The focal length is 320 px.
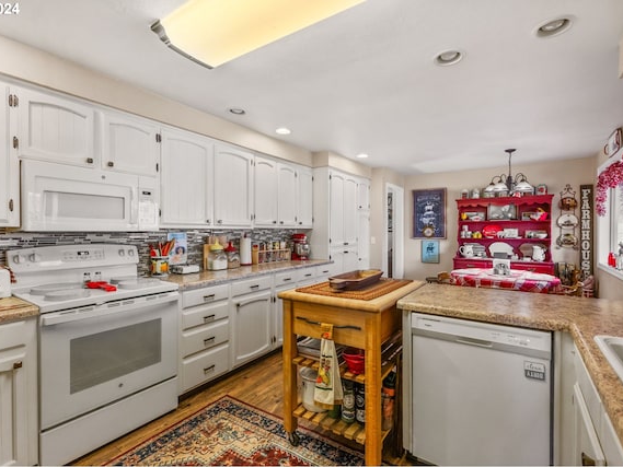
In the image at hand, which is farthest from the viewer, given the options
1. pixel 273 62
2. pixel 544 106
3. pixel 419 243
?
pixel 419 243

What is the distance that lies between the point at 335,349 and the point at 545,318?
103cm

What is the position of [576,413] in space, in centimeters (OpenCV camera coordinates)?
(99, 68, 116)

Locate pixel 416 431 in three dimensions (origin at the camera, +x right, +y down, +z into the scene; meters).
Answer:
(0.56, 1.05, 1.67)

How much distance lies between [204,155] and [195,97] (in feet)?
1.70

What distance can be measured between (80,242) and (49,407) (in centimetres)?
110

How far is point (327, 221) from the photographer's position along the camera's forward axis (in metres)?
4.21

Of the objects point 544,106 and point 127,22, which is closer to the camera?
point 127,22

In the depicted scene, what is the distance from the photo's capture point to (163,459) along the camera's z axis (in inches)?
70.5

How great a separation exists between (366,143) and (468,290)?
95.1 inches

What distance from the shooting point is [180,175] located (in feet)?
9.04

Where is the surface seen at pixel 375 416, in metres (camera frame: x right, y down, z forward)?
(0.32, 0.92, 1.59)

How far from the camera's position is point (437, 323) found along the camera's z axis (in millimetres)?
1587

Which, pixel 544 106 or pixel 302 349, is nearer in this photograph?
pixel 302 349

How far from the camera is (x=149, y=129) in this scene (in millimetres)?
2531

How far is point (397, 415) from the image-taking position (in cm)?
180

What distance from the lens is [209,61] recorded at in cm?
203

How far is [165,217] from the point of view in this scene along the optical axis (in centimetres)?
264

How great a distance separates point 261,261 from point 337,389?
2264 millimetres

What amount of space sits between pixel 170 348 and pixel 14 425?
81cm

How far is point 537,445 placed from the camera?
1.36 meters

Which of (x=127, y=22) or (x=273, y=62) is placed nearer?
(x=127, y=22)

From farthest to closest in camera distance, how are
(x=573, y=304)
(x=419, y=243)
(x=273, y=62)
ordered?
(x=419, y=243) → (x=273, y=62) → (x=573, y=304)
